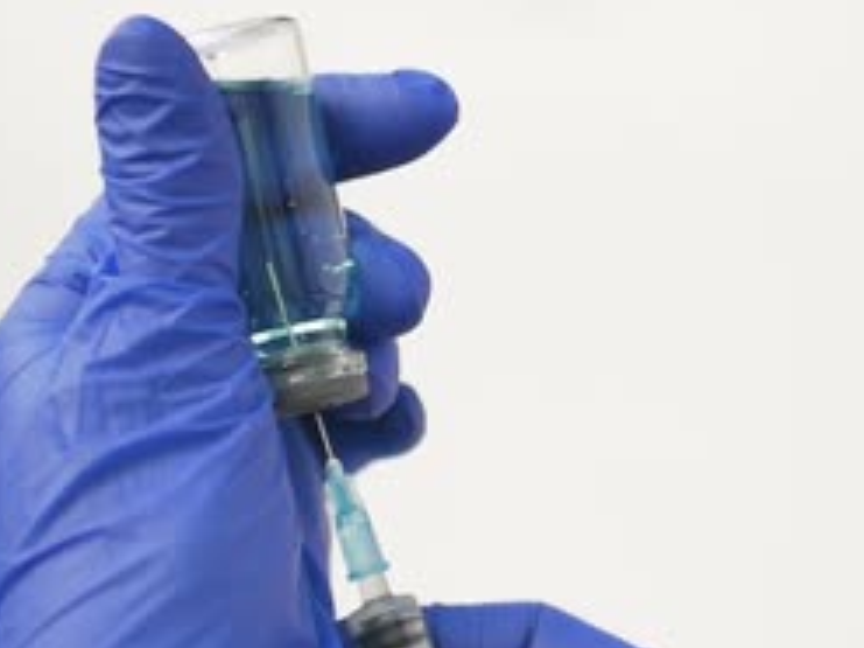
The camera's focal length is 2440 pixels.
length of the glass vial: 2.7 inches
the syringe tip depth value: 16.1 inches
